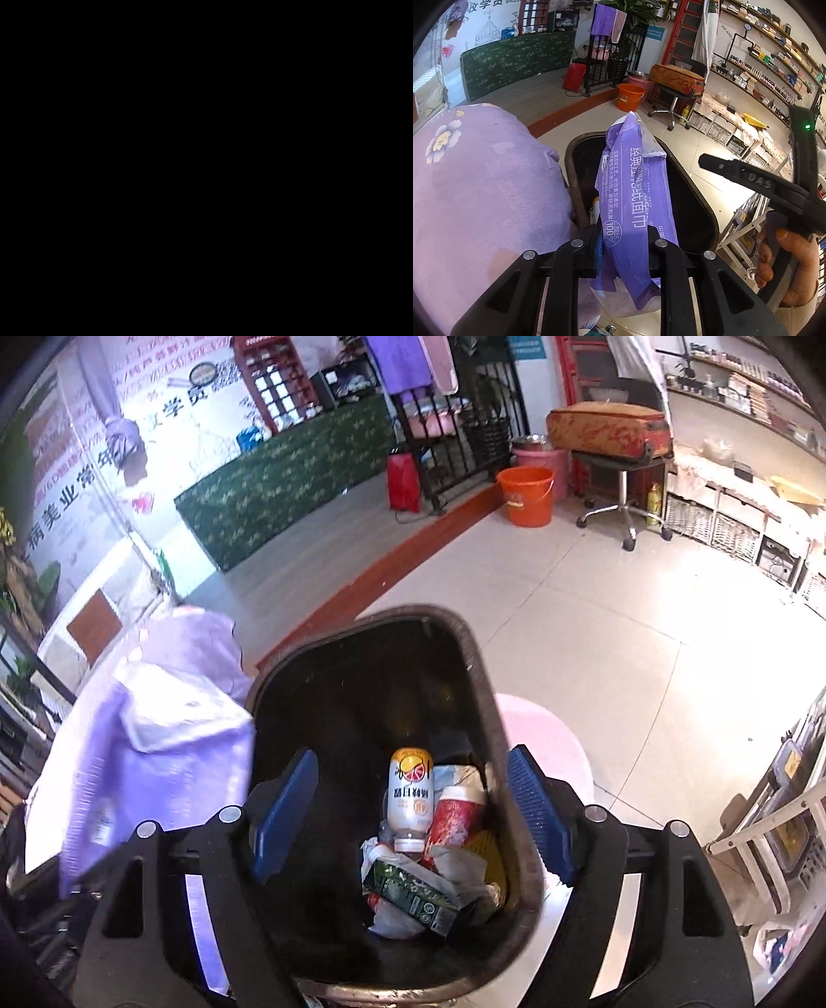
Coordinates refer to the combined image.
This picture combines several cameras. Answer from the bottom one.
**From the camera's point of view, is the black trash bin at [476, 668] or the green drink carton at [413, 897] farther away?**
It's the green drink carton.

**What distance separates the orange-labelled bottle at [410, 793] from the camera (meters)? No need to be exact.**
0.37 meters or so.

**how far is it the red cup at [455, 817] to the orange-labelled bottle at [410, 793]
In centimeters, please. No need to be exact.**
I'd say 6 centimeters.

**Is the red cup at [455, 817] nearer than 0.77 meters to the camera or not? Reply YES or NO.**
YES

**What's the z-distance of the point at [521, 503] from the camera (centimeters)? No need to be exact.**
The point at [521, 503] sits about 127 centimeters away.

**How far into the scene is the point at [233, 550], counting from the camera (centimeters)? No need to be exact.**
Its depth is about 188 centimeters.

